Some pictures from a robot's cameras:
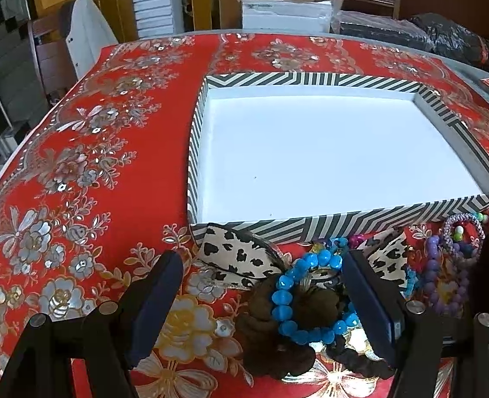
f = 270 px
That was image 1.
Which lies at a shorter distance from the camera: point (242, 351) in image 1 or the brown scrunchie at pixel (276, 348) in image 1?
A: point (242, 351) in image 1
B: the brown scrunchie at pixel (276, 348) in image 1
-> B
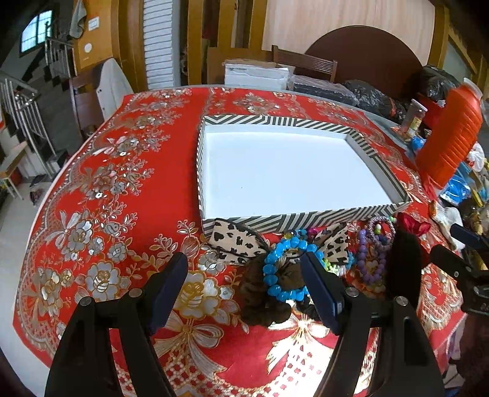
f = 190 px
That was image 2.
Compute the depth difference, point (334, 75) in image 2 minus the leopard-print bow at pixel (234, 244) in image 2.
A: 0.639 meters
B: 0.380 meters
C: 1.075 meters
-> A
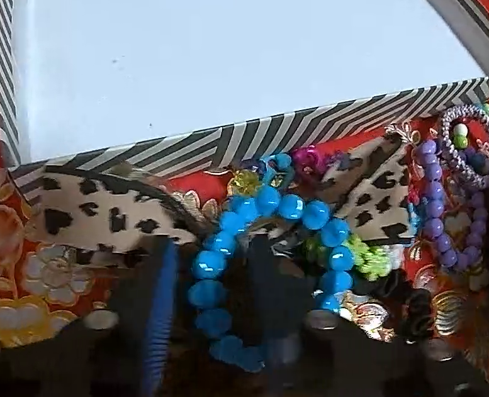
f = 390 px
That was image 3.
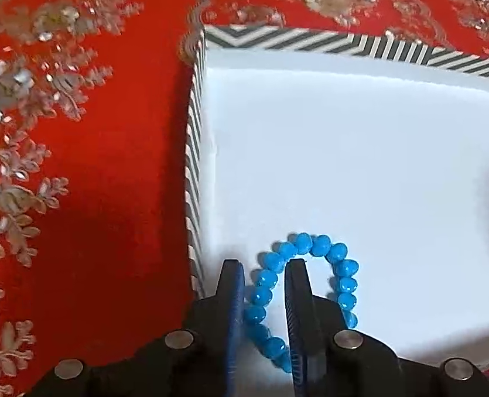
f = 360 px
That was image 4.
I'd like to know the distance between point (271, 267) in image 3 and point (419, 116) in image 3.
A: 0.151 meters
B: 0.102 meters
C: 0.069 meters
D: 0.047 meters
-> A
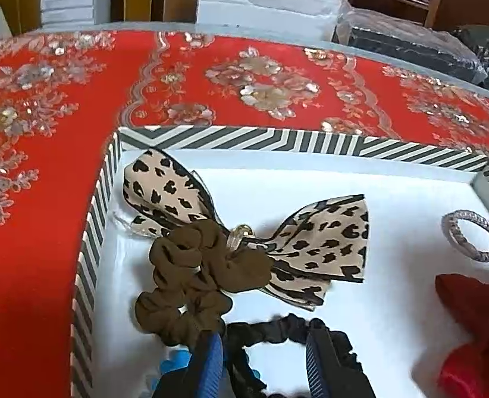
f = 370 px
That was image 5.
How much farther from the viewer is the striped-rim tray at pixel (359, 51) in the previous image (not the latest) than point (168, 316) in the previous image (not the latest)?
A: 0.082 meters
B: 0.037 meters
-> A
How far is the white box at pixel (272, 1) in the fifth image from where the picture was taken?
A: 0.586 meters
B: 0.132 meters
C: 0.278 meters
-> A
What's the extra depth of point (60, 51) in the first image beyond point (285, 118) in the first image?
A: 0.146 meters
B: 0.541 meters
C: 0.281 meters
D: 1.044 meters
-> B
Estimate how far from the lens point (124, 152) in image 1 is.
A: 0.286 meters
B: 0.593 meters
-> A
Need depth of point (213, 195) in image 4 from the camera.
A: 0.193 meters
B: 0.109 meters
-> A
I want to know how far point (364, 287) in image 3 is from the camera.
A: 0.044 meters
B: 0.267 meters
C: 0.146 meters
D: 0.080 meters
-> C
